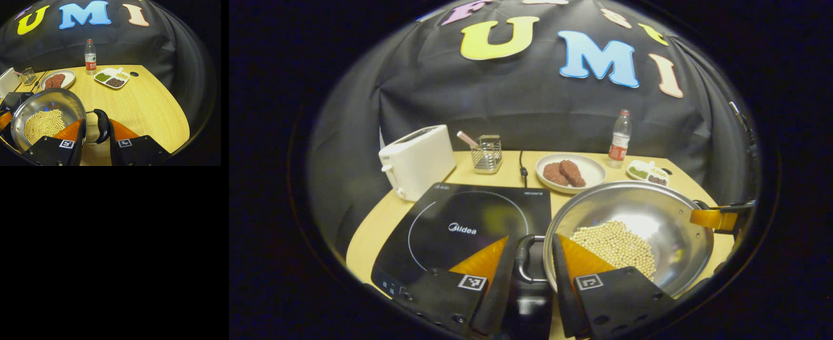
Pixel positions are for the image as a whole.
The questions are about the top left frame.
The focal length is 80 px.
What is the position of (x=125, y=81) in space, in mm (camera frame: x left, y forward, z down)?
(-73, 384, -11)

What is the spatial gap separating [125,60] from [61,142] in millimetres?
605

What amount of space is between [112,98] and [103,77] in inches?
5.78

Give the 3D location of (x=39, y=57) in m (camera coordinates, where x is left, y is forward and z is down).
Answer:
(0.519, 0.406, -0.241)

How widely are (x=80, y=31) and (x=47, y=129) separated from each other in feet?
1.933

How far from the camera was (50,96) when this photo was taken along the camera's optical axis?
18.9 cm

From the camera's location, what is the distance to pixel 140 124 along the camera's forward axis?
0.213 meters

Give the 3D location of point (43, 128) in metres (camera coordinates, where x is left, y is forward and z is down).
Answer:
(0.171, 0.124, 0.139)

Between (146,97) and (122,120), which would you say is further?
(146,97)

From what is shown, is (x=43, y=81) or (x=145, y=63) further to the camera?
(x=145, y=63)

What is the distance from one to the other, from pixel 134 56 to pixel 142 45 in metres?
0.114

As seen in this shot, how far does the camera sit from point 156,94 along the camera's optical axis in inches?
13.28

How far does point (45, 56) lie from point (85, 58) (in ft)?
1.170

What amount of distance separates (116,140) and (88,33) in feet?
1.897

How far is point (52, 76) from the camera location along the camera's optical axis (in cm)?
38.4

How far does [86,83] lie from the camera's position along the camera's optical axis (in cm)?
38.1

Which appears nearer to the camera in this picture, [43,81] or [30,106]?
[30,106]

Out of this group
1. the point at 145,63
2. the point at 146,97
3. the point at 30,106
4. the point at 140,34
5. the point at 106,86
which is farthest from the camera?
the point at 145,63

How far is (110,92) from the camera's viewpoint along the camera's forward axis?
33.4cm

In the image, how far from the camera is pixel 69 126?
91mm

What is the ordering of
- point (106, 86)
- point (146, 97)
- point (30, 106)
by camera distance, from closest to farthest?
point (30, 106), point (146, 97), point (106, 86)

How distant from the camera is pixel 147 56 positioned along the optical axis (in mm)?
567

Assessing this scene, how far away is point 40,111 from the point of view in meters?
0.163
